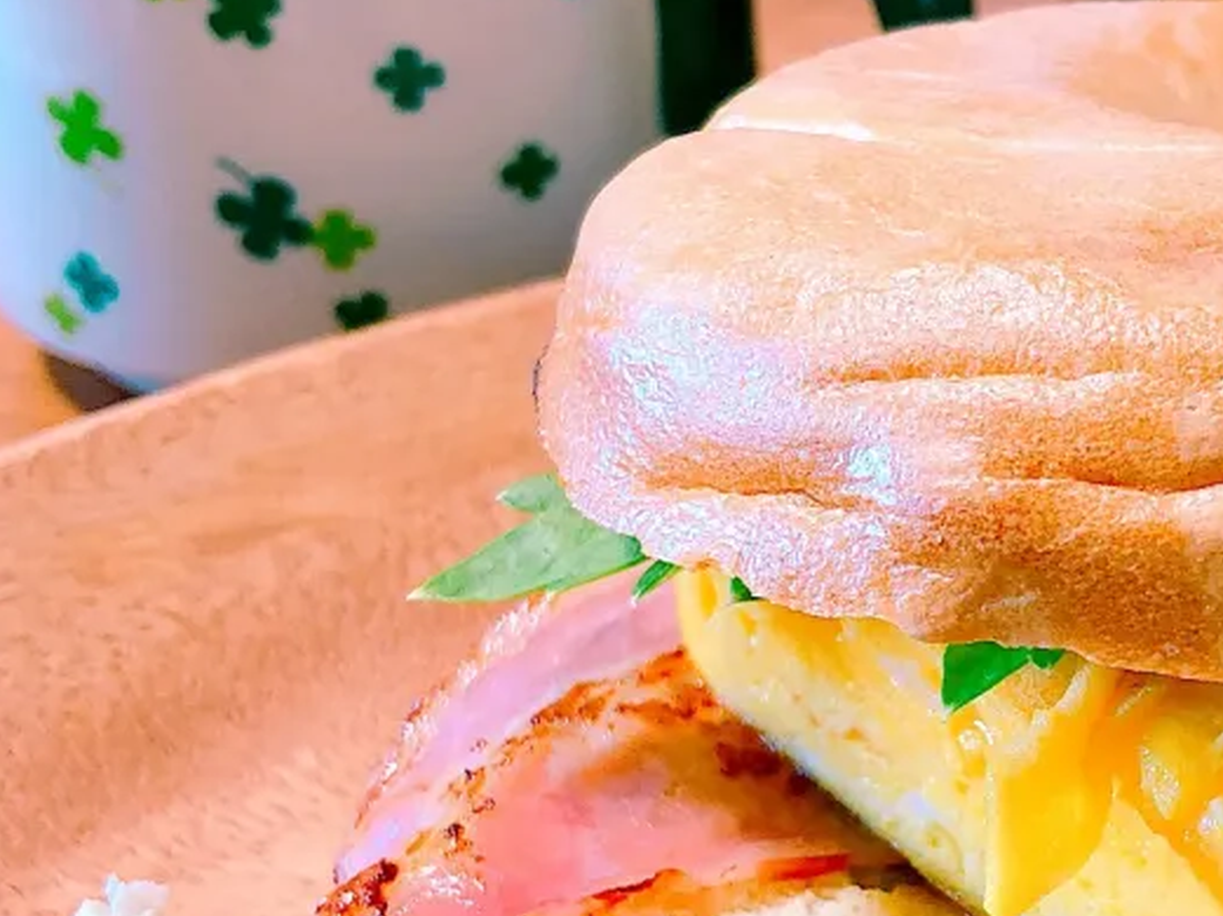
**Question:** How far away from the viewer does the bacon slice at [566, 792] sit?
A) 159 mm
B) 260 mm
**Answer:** B

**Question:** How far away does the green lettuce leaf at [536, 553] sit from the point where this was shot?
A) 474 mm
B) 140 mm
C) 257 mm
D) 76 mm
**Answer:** C

